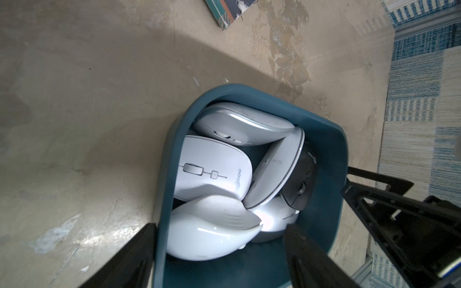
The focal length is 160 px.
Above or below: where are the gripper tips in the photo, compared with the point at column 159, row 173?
below

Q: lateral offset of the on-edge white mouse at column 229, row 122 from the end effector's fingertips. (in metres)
right: 0.005 m

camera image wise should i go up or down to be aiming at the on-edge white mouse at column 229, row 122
up

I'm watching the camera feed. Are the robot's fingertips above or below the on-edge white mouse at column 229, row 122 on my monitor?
below

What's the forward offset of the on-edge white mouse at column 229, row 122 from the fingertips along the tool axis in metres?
approximately 0.065 m

